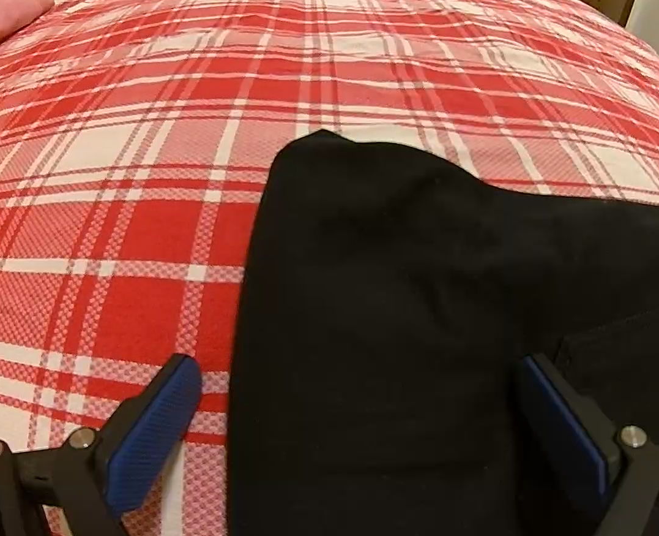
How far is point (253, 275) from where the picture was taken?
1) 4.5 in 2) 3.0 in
1
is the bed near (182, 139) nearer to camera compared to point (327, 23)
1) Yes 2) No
1
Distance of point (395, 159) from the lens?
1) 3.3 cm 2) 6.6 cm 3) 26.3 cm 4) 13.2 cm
4
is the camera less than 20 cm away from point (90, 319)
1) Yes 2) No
1
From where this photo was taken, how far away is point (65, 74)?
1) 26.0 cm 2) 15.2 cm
1
